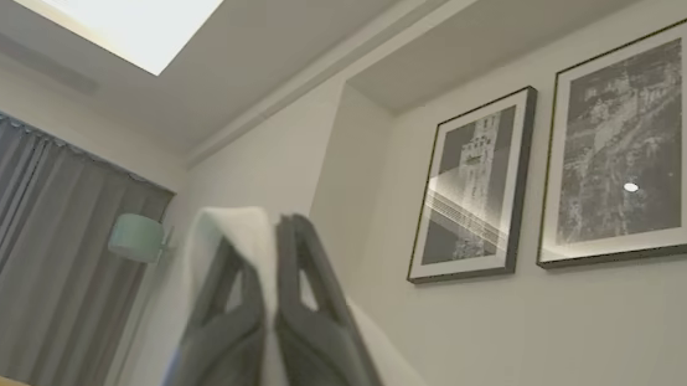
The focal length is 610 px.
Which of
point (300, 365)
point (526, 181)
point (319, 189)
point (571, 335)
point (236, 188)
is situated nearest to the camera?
point (300, 365)

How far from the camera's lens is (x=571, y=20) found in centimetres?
195.1

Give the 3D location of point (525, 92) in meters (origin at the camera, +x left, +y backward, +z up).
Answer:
(-0.563, -1.978, 0.316)

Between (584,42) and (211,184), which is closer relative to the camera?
(584,42)

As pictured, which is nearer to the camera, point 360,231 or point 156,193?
point 360,231

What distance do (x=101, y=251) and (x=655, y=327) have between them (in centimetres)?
310.6

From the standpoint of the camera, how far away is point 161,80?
126.09 inches

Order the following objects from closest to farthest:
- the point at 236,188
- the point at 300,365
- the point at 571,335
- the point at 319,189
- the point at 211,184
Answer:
1. the point at 300,365
2. the point at 571,335
3. the point at 319,189
4. the point at 236,188
5. the point at 211,184

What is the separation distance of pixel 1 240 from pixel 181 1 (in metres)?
1.740

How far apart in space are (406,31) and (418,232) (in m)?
0.751

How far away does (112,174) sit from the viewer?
3.766m

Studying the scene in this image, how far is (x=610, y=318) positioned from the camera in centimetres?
145.9

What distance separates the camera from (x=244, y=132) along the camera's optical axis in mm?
3282

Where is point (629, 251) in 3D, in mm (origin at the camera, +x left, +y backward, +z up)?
(-647, -1466, -133)

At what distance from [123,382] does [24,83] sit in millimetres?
1883

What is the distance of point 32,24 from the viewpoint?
3008mm

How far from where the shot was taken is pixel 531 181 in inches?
72.18

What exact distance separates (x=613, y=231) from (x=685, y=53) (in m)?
0.478

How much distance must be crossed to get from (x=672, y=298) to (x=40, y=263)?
3.186 metres

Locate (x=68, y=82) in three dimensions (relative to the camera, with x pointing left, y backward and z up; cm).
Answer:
(165.0, -346.8, 66.7)

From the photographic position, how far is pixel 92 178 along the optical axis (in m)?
3.683

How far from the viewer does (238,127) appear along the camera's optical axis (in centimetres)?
328.6
